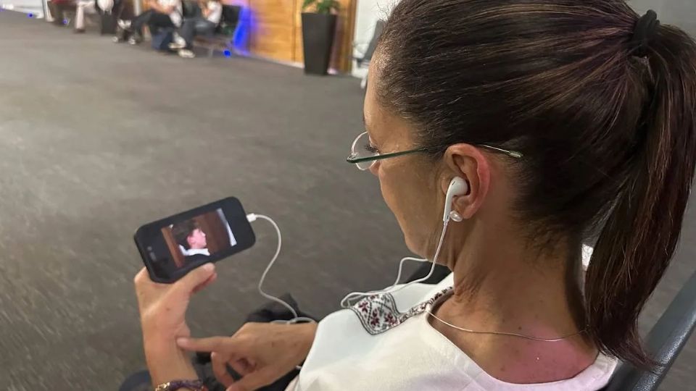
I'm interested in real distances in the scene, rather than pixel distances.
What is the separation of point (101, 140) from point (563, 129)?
9.83ft

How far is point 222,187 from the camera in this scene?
8.19 feet

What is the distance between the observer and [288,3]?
598cm

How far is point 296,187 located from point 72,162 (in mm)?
1123

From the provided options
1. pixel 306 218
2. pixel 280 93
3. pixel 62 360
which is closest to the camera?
pixel 62 360

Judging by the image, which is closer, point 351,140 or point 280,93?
point 351,140

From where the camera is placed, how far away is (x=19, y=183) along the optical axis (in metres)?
2.46

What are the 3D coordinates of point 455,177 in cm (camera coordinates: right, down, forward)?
(11, -2, 58)

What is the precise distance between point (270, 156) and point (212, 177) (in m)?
0.41

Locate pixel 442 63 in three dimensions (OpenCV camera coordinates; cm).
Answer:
(9, -13, 55)

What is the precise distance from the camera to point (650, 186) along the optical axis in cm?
53

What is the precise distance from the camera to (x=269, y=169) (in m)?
2.73

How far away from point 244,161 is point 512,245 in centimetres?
234

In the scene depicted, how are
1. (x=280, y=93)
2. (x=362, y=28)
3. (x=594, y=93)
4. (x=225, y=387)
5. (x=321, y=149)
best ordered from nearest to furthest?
(x=594, y=93) < (x=225, y=387) < (x=321, y=149) < (x=280, y=93) < (x=362, y=28)

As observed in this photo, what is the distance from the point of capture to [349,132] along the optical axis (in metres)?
3.49

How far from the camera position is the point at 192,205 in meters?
2.31

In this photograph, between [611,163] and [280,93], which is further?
[280,93]

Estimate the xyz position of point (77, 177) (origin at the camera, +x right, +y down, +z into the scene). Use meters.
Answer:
(-1.23, -0.08, 2.54)

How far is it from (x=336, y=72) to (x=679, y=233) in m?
5.23

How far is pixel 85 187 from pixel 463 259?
86.5 inches

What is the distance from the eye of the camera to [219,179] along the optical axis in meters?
2.58

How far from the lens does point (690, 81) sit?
53cm

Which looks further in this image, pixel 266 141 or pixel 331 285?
pixel 266 141
